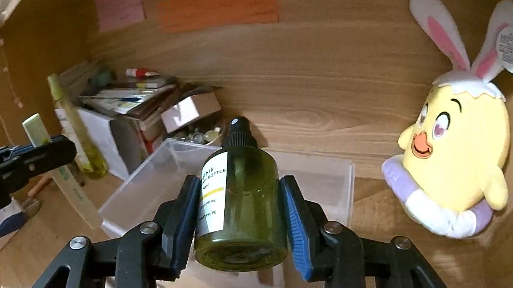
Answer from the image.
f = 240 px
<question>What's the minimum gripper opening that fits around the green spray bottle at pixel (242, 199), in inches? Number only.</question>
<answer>1.4</answer>
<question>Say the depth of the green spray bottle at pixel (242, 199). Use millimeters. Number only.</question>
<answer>93</answer>
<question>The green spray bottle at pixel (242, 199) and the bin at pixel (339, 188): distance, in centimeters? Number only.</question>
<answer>21.7</answer>
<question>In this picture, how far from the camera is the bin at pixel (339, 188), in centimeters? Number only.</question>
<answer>26.6</answer>
